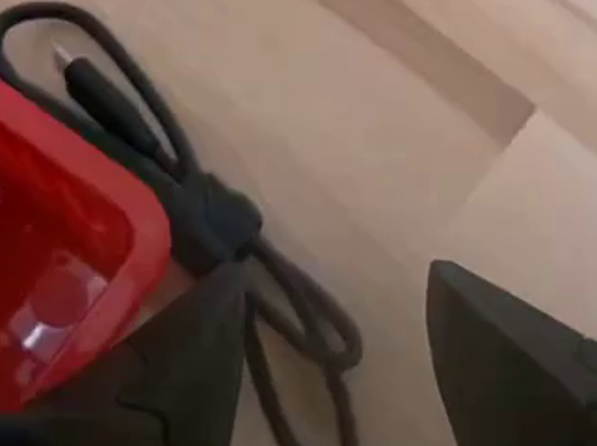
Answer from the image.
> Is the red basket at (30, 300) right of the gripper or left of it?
Left
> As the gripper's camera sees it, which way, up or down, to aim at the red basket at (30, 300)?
Down
